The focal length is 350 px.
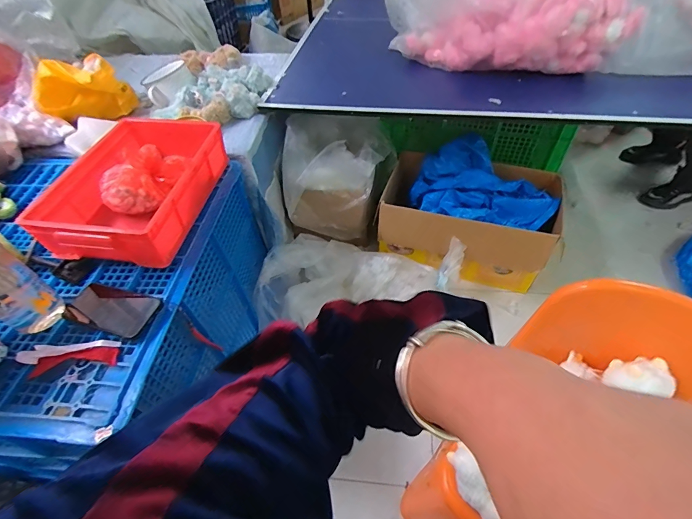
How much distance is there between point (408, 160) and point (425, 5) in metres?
0.470

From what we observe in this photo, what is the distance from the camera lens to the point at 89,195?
711mm

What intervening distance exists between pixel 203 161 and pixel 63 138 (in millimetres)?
454

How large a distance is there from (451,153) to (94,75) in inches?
40.43

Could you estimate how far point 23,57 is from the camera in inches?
34.58

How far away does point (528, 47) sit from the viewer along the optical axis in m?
0.940

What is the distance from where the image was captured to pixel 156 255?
0.625 m

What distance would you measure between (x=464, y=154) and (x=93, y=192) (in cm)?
104.1

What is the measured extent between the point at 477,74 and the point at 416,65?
205 mm

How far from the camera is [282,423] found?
23.6 cm

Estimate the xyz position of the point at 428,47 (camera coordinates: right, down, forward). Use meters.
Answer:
(0.258, -0.662, 1.101)

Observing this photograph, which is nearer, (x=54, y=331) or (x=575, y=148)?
(x=54, y=331)

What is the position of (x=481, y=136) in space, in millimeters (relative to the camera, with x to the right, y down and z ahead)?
(445, -402, 1156)

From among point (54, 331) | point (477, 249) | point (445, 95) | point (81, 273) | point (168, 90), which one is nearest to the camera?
point (54, 331)

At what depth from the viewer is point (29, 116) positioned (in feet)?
2.868

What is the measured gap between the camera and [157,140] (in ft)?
2.565

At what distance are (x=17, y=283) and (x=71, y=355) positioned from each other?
0.441ft

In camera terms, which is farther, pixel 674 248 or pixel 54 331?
pixel 674 248

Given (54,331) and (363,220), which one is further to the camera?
(363,220)

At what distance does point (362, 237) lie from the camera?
1.281 m

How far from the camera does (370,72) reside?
3.886 ft

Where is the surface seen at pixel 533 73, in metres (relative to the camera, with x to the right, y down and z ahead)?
(0.546, -0.542, 1.031)

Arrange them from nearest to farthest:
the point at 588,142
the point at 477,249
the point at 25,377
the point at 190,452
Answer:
1. the point at 190,452
2. the point at 25,377
3. the point at 477,249
4. the point at 588,142
